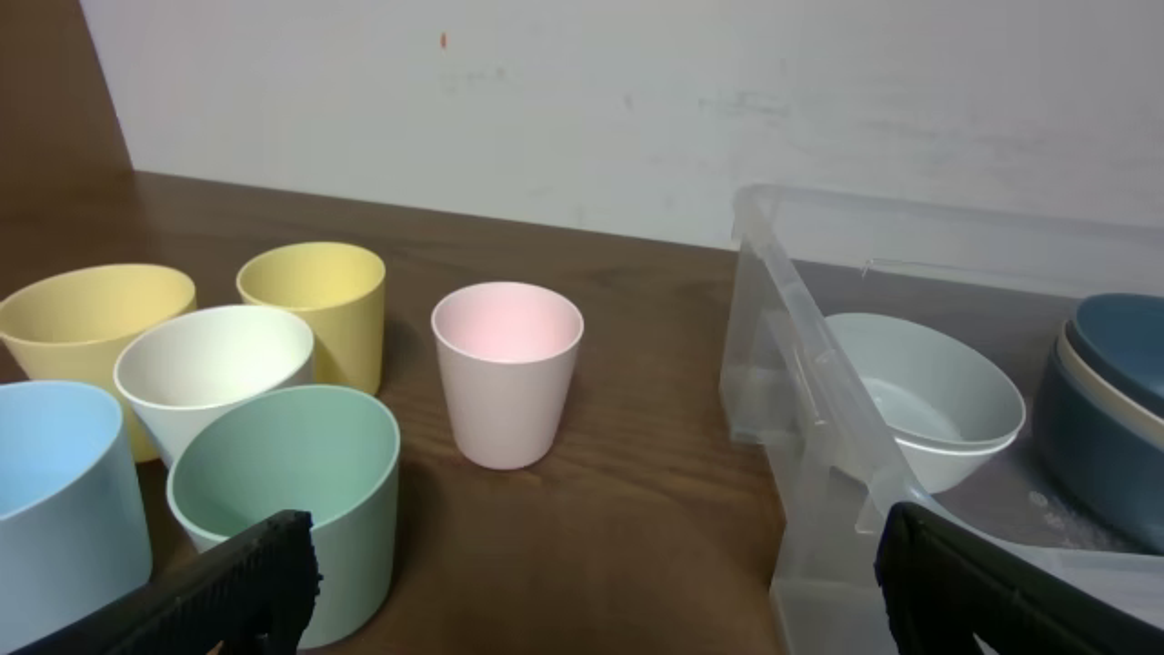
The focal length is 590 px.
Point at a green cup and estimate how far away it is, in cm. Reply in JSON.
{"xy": [297, 452], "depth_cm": 25.4}
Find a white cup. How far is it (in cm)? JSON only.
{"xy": [228, 353], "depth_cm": 29.1}
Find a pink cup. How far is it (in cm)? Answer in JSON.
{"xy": [506, 324], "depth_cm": 34.2}
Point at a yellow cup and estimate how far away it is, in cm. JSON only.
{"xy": [75, 317], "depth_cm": 30.2}
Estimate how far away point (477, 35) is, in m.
0.537
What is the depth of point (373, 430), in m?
0.242
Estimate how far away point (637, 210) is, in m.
0.602
